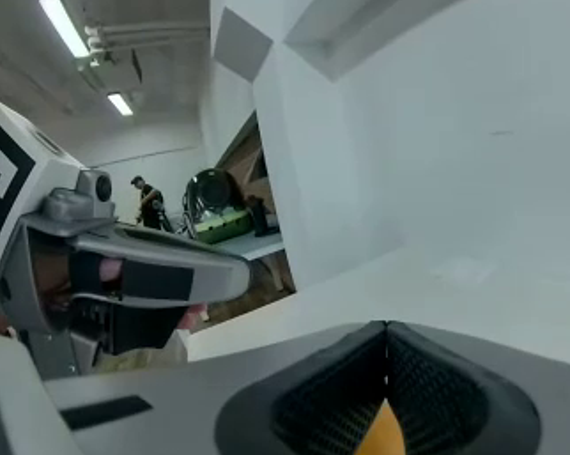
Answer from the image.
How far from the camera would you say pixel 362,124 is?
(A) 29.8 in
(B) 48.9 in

A

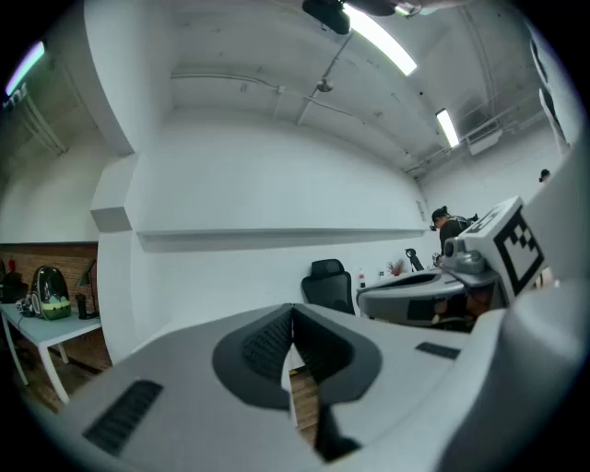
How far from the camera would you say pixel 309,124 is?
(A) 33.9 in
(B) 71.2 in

B

